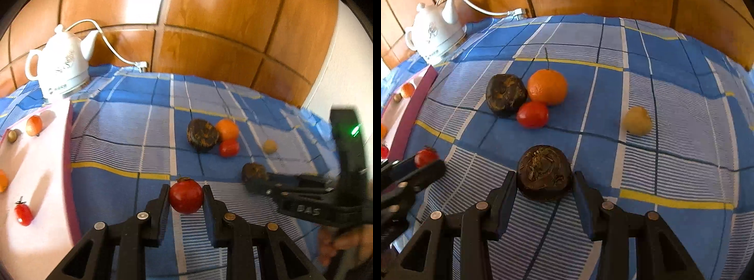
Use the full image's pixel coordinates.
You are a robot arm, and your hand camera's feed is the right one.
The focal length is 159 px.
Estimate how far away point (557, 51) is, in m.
0.226
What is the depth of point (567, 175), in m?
0.112
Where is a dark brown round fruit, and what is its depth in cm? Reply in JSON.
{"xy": [544, 172], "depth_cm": 11.0}
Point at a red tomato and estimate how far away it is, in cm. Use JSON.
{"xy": [533, 115], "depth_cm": 14.6}
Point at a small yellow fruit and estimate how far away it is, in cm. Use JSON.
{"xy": [637, 121], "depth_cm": 12.2}
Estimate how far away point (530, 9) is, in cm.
35.6
